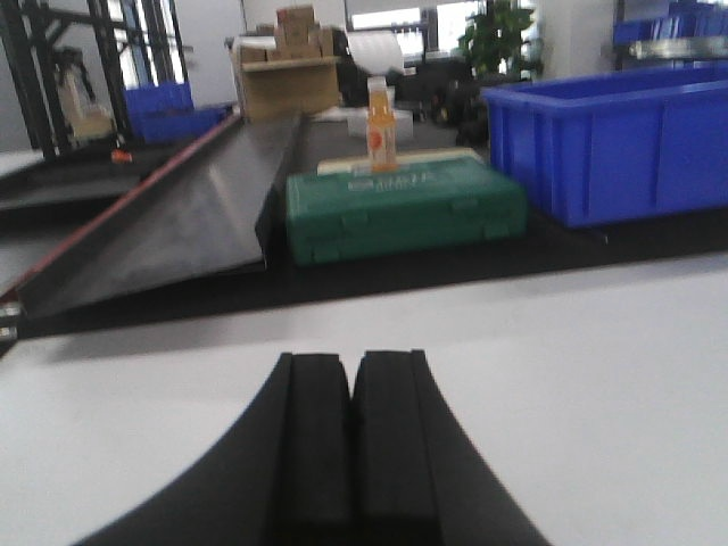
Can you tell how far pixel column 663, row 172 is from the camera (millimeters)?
About 799mm.
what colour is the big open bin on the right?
bright blue
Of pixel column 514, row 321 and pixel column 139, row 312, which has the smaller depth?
Pixel column 514, row 321 is closer to the camera.
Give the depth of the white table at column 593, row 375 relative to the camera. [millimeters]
Around 545mm.
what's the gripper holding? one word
nothing
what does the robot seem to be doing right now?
hovering, no clear task yet
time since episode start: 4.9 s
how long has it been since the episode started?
it's been 4.9 s since the episode started.
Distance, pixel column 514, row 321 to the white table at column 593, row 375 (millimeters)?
I get 132mm.
